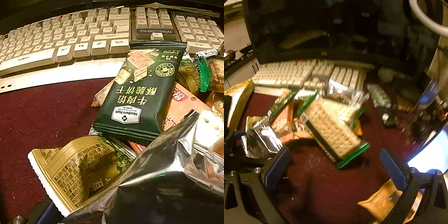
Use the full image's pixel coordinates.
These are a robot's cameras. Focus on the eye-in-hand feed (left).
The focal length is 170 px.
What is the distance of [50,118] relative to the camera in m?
0.167

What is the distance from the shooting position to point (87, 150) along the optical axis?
98mm

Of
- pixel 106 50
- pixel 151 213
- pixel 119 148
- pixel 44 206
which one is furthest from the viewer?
pixel 106 50

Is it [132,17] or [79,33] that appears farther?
[132,17]

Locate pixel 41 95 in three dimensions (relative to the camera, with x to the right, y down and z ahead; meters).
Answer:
(-0.087, -0.022, 0.195)

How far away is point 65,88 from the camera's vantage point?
19.5cm

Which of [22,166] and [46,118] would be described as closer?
[22,166]

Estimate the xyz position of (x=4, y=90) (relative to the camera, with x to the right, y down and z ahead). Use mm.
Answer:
(-163, -37, 218)

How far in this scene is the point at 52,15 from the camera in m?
0.280

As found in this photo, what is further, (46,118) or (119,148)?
(46,118)

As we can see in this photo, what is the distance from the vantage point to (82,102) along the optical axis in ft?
0.573

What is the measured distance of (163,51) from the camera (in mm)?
130

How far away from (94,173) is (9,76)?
8.81 inches

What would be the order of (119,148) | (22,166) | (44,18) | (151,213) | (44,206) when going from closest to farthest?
(151,213) → (44,206) → (119,148) → (22,166) → (44,18)

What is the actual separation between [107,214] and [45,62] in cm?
20.8

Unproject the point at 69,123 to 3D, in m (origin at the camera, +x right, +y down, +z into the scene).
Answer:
(-0.041, 0.010, 0.158)

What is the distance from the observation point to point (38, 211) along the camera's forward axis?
0.074 metres

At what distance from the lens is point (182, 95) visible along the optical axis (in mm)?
109

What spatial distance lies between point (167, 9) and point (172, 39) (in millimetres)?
91

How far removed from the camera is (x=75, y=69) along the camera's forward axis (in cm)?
21.2

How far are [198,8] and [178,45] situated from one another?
229mm

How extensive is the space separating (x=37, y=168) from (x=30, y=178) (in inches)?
1.71

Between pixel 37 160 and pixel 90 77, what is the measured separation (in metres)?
0.127
